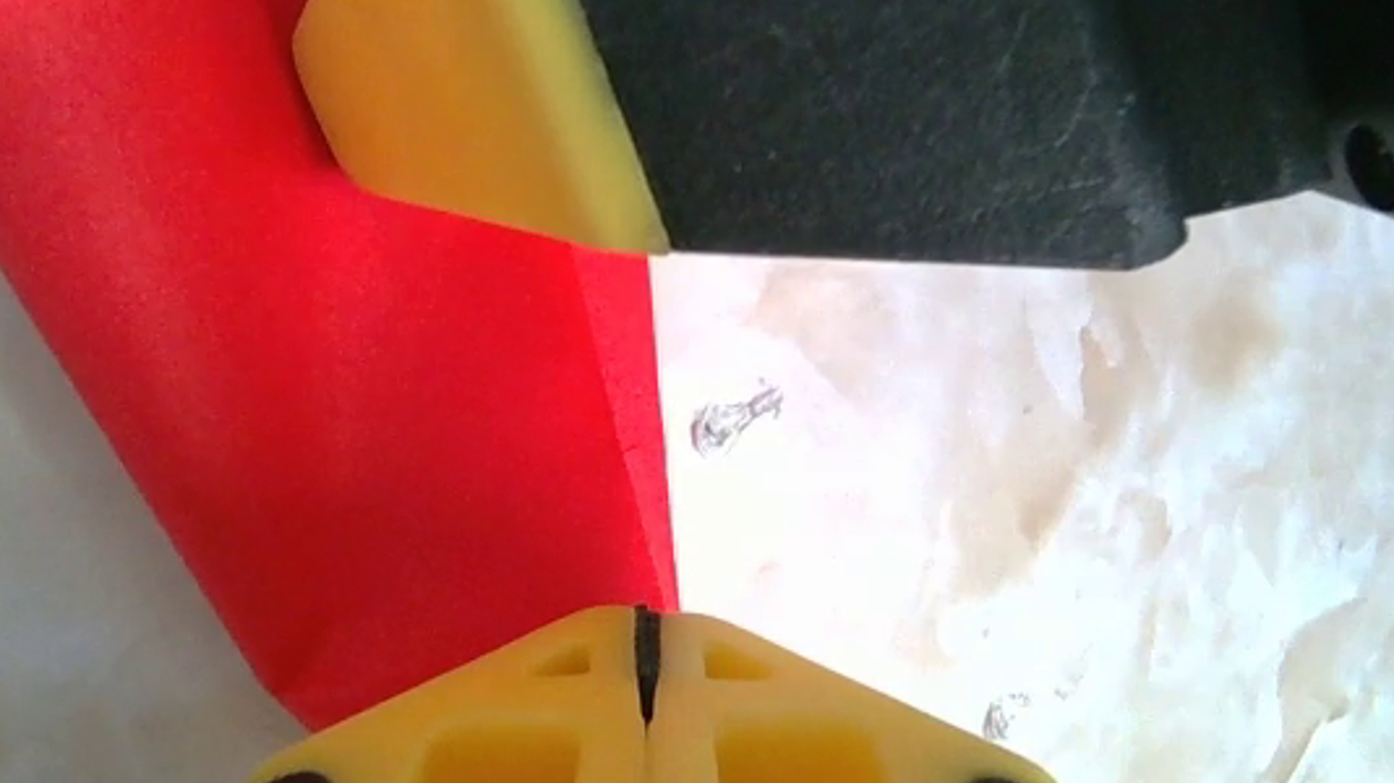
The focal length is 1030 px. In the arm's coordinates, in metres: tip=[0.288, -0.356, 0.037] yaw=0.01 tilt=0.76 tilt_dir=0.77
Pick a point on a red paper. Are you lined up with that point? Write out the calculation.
Red paper: pixel (377, 408)
Where the gripper would land if it went straight down: (536, 615)
Offset right in the picture ≈ -0.019 m
Offset up in the picture ≈ 0.023 m
Picture right, in the arm's axes = (cos(yaw), sin(yaw)) = (cos(0.01), sin(0.01)) = (1.000, 0.010)
Picture up, in the arm's axes = (-sin(yaw), cos(yaw)) = (-0.010, 1.000)
Move = offset right × picture right + offset up × picture up = -0.019 × (1.000, 0.010) + 0.023 × (-0.010, 1.000) = (-0.019, 0.023) m
Target = tip + move = (0.288, -0.356) + (-0.019, 0.023) = (0.269, -0.333) m
Distance to move = √((-0.019)² + 0.023²) = 0.030 m
Lined up (within 0.02 m)? 0.030 ≥ 0.02, so no
